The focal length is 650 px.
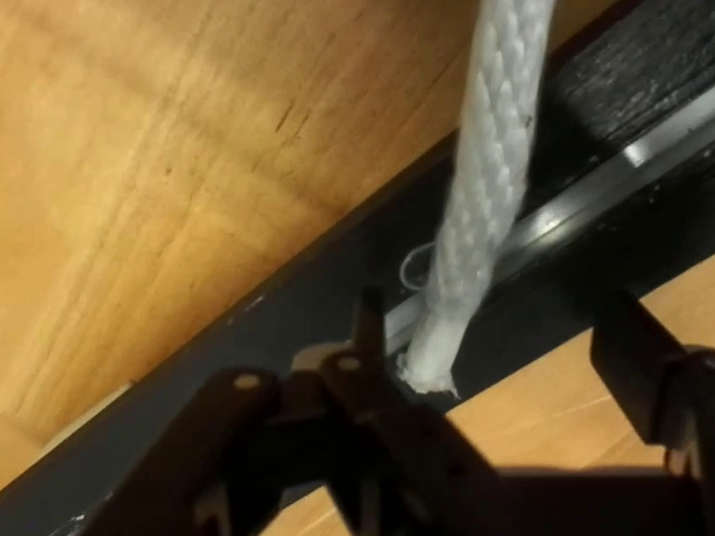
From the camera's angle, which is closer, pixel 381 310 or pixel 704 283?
pixel 381 310

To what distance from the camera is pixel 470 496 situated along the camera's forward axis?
0.08 meters

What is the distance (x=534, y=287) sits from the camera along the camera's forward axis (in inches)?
7.08

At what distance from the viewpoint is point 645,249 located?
0.17m

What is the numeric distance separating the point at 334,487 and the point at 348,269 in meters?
0.07

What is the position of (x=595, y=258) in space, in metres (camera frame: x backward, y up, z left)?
(-0.174, 0.003, -0.065)

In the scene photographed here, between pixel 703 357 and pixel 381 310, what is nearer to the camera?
pixel 703 357

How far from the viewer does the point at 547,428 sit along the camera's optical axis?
278 millimetres

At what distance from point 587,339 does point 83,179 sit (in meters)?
0.20

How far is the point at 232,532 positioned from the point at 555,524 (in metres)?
0.05

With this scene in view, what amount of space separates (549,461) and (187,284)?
6.91 inches

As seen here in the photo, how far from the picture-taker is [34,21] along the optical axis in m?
0.21

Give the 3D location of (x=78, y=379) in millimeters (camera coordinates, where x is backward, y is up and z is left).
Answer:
(-291, -49, 123)

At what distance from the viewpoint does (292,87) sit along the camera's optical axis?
0.22 metres

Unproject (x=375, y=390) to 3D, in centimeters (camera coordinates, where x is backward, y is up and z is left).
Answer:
(-11.4, -2.2, -0.3)

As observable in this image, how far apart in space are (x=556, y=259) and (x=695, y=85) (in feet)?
0.18

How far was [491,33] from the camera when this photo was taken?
0.14 metres

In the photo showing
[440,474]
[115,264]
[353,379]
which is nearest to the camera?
[440,474]

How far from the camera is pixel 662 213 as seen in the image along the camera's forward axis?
165 mm

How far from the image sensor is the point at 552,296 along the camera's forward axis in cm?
18.1

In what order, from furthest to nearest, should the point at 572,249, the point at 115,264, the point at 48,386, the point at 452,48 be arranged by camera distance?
the point at 48,386 > the point at 115,264 > the point at 452,48 > the point at 572,249

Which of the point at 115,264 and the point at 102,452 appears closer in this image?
the point at 102,452
